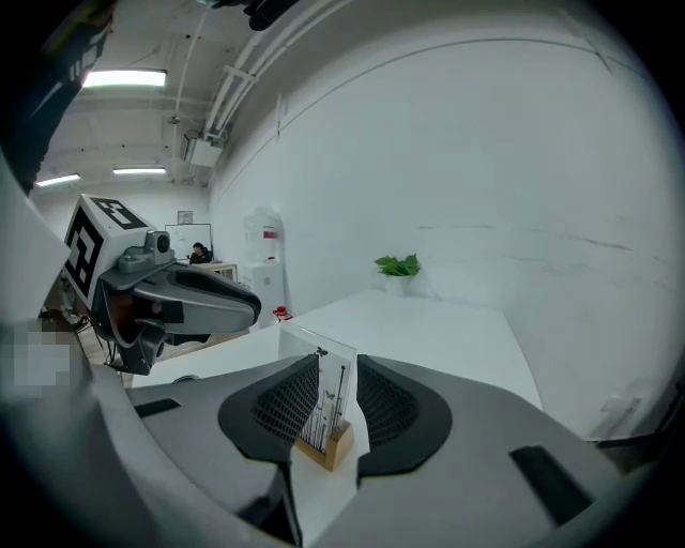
Could you estimate how far the point at column 365, row 171 is from the camera in centimeters?

75.7

Quick check: how far is the point at column 476, row 377 from the point at column 334, row 289 in centimeters?

83.5

How much distance lies between the point at column 209, row 174 and the point at column 206, row 165, point to point in centimeters?

108.5

